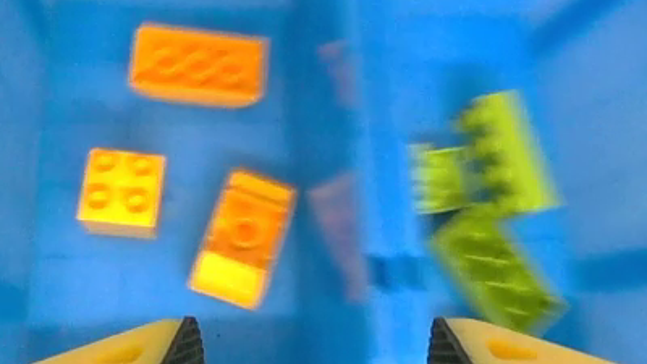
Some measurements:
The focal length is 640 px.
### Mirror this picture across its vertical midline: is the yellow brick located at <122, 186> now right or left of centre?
right

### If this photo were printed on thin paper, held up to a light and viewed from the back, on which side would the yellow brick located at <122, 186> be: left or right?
right

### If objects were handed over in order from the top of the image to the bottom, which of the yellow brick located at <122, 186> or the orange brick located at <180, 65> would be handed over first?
the orange brick

